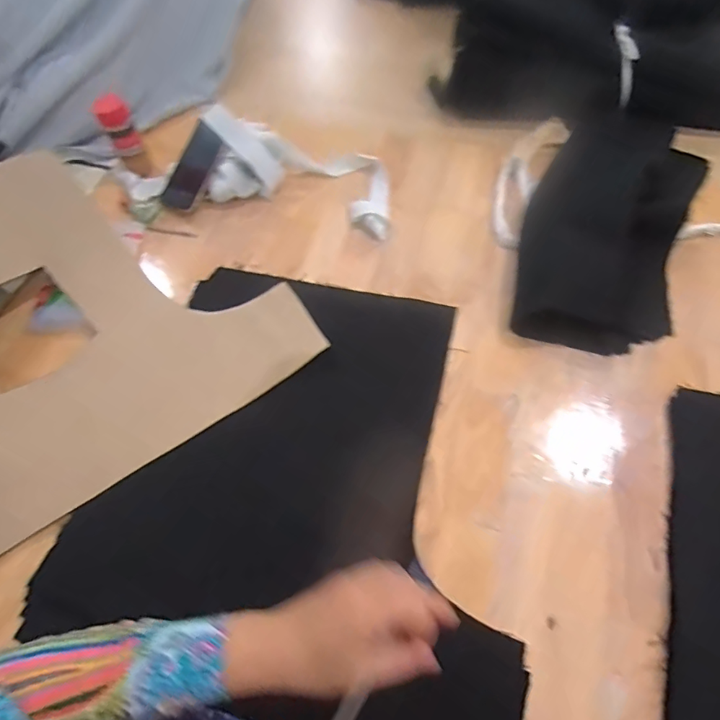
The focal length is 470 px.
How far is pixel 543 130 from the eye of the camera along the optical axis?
0.733m

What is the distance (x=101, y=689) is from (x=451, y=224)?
23.53 inches

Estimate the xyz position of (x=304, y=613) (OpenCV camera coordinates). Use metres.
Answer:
(-0.038, 0.176, 0.328)

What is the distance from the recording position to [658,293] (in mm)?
564

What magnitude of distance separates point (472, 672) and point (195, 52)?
96.8 cm

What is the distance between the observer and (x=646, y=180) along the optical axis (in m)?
0.592

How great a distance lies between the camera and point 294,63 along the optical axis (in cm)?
79.5

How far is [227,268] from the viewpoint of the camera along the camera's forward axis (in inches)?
24.50

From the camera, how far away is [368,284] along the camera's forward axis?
0.611m

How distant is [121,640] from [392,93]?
0.821m

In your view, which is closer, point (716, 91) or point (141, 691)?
point (141, 691)

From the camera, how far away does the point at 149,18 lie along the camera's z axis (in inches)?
29.08

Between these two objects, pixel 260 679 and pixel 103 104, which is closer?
pixel 260 679

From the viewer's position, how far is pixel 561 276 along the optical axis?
554mm

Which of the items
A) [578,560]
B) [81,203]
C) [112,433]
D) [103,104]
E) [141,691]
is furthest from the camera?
[81,203]

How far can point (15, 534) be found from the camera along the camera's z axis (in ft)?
1.670

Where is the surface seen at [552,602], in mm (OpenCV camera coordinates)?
(174, 220, 430)

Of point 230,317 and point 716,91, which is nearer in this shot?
point 230,317

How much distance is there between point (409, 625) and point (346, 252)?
0.451 metres

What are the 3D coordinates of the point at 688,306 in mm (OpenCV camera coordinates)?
(395, -64, 570)

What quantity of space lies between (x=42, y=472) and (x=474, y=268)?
1.869 ft

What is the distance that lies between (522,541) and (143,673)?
1.088 feet

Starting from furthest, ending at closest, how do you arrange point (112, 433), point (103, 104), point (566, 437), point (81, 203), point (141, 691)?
point (81, 203), point (103, 104), point (112, 433), point (566, 437), point (141, 691)
